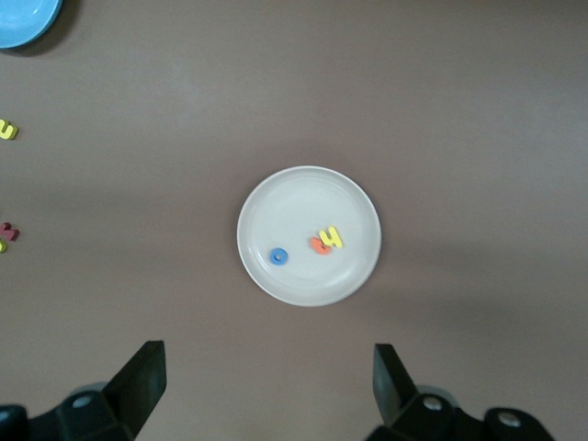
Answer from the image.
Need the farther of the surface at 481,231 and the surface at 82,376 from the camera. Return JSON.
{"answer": "surface at 82,376"}
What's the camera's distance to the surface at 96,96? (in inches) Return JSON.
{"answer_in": 19.9}
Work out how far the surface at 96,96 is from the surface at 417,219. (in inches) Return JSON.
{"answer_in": 19.3}
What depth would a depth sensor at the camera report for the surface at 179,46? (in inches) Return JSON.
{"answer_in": 19.0}
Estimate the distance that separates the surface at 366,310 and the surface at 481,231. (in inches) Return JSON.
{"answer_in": 7.8}
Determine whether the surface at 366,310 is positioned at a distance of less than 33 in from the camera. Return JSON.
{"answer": true}
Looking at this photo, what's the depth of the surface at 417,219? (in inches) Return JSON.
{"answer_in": 19.6}
